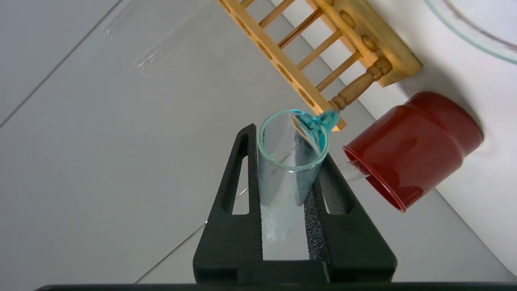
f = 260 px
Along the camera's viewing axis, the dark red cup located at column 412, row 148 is 21.7 centimeters out.
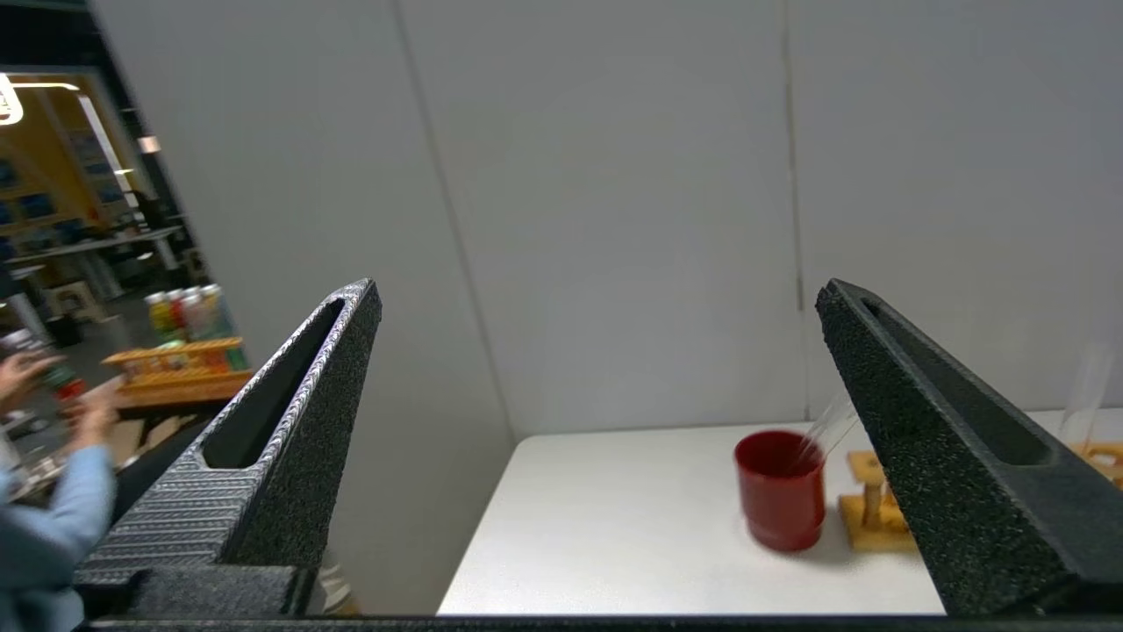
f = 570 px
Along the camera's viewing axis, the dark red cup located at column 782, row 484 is 49.9 centimeters out.
